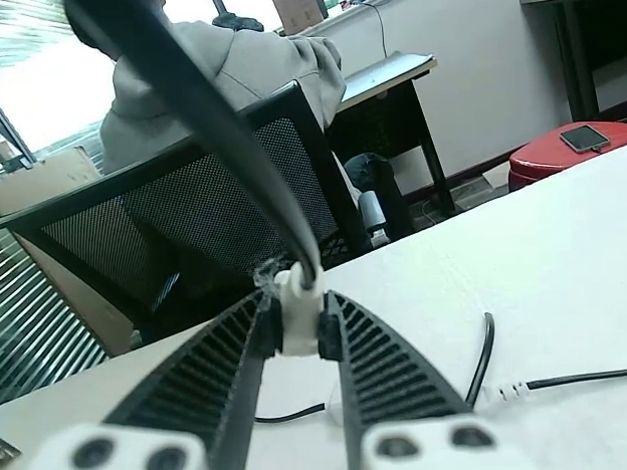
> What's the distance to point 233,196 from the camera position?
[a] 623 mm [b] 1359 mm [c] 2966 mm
[a] 623 mm
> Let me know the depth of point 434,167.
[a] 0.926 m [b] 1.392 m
[b] 1.392 m
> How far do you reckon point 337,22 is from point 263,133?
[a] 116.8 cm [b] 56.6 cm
[a] 116.8 cm
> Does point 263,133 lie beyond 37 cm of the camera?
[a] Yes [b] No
[a] Yes
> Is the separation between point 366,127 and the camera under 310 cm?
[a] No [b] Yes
[b] Yes
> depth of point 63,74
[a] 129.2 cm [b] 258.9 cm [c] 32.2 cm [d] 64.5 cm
[a] 129.2 cm
